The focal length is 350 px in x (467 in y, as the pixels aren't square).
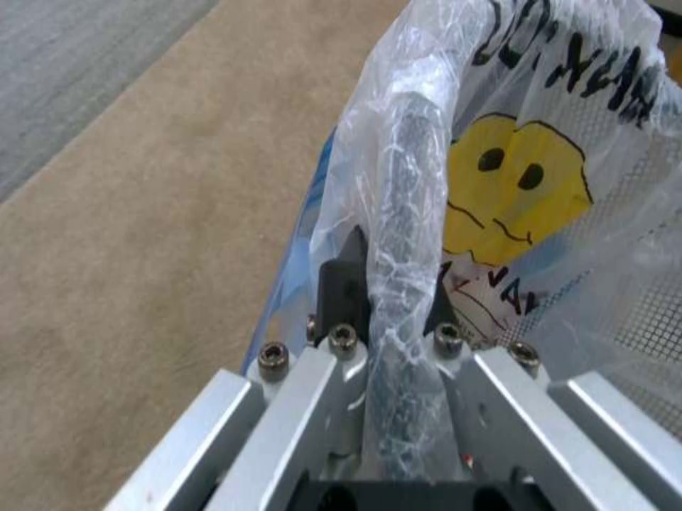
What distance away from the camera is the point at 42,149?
0.56 m

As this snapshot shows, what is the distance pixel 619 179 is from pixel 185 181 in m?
0.56

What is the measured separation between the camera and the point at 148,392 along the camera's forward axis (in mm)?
406

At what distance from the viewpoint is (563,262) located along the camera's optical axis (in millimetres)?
205

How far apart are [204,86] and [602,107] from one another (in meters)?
0.69

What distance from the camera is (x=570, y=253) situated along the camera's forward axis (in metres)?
0.20

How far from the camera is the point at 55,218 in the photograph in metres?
0.50

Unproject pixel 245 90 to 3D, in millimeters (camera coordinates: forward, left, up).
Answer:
(700, 198, 255)

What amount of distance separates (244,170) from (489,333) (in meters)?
0.47

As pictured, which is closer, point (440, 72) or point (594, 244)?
point (440, 72)

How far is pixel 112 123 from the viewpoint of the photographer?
1.984 ft

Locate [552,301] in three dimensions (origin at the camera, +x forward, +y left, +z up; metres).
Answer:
(0.218, -0.132, -0.020)

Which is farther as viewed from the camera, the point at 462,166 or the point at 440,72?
the point at 462,166

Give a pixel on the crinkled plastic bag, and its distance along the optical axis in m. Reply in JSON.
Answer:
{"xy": [425, 164], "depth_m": 0.105}

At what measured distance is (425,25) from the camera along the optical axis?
113 mm

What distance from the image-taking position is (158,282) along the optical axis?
474 mm

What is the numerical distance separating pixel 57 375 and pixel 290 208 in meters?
0.34

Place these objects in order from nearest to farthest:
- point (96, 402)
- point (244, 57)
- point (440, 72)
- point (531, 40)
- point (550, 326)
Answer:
1. point (440, 72)
2. point (531, 40)
3. point (550, 326)
4. point (96, 402)
5. point (244, 57)
